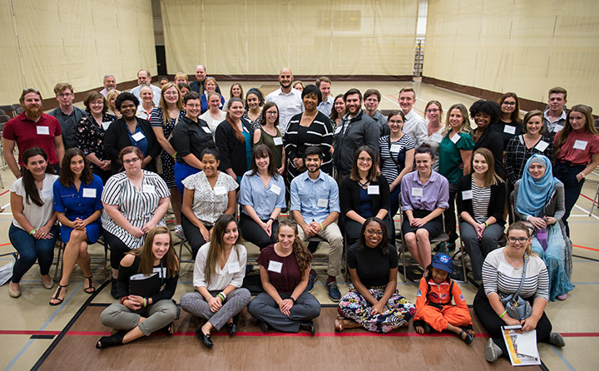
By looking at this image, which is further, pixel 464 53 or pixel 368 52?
pixel 368 52

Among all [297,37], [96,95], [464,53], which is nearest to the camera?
[96,95]

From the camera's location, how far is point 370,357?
10.1ft

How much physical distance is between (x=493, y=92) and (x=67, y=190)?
553 inches

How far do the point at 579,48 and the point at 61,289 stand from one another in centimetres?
1141

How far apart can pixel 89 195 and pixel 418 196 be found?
338cm

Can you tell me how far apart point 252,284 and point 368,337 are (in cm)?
128

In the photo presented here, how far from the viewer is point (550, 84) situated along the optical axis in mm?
10656

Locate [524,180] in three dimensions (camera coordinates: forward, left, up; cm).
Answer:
(397, -228, 5)

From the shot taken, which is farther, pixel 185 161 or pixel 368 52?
pixel 368 52

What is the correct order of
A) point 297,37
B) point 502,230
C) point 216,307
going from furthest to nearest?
point 297,37, point 502,230, point 216,307

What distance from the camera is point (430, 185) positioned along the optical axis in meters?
4.15

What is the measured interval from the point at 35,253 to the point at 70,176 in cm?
83

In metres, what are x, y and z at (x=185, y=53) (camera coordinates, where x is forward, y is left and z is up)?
(20.64, 6.02, 6.94)

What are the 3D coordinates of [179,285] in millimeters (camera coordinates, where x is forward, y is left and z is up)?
(4105, 1258, -1049)

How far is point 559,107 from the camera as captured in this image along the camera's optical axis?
5.25 meters

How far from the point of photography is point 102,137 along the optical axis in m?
4.73

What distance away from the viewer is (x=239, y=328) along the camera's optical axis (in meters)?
3.42

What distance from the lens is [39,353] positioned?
122 inches

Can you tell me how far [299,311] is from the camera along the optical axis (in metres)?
3.37

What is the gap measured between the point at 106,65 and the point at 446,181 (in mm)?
15038

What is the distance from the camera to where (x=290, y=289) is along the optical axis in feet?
11.7

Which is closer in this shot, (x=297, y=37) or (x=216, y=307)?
(x=216, y=307)
